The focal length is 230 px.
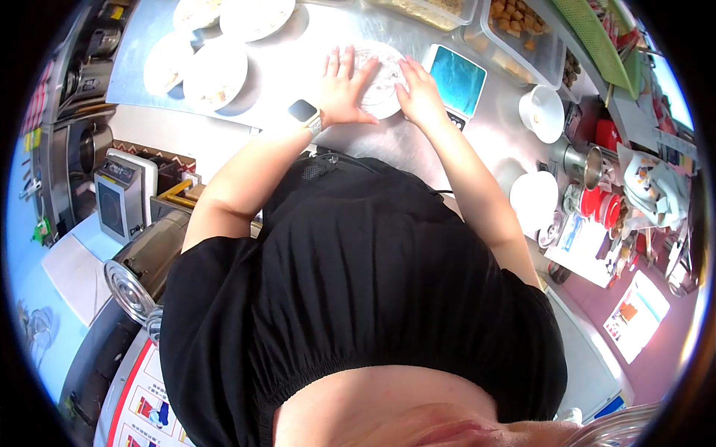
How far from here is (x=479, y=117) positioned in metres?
0.532

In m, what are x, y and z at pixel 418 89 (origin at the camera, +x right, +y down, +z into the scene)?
(0.107, -0.233, 0.331)

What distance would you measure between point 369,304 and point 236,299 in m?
0.106

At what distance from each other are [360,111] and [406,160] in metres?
0.187

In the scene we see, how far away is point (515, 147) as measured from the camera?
53.5cm

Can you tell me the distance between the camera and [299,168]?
1.265ft

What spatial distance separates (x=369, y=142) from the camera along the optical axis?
506mm

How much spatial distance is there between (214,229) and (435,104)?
37.5 centimetres

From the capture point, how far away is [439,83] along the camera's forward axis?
0.406m

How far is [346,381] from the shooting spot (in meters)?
0.136

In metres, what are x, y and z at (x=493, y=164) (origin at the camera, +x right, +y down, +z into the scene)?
(0.399, -0.178, 0.567)

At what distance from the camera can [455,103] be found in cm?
43.0

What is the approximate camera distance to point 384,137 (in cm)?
50.5

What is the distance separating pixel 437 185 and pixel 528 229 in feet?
1.485

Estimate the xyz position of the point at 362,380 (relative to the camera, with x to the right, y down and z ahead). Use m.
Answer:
(0.004, 0.112, 0.139)

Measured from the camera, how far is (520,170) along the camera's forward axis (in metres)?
0.549
